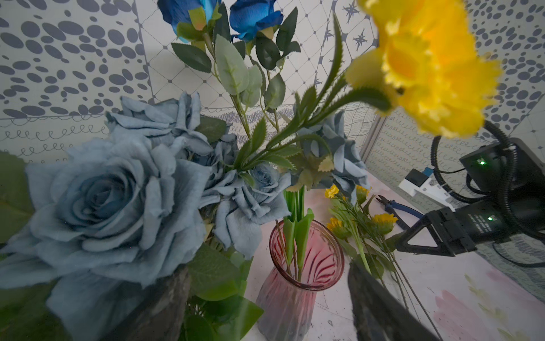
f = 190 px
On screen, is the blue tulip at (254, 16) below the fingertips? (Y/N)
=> N.
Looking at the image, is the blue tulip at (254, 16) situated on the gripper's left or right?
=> left
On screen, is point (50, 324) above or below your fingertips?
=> Below.
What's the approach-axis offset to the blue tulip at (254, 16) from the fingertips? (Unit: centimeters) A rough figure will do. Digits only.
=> 21
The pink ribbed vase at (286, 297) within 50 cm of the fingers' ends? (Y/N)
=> Y.
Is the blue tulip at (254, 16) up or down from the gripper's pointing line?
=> up
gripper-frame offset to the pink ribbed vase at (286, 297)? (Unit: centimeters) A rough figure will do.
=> right by 3, down by 19 and forward by 10
